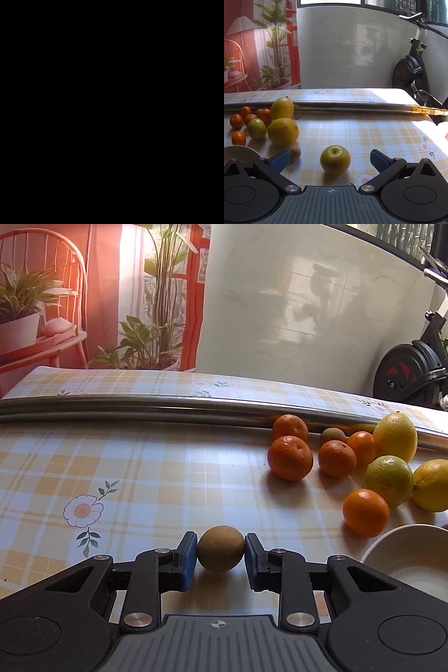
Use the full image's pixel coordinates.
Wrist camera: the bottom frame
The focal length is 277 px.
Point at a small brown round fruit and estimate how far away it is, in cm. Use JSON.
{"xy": [220, 552], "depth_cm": 13.5}
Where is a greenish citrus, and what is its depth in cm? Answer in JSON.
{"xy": [389, 481], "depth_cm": 20.2}
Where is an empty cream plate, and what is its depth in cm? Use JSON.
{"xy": [446, 578], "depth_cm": 16.1}
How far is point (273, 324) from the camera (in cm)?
117.9
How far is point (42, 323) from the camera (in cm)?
53.4
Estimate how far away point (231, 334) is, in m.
1.197
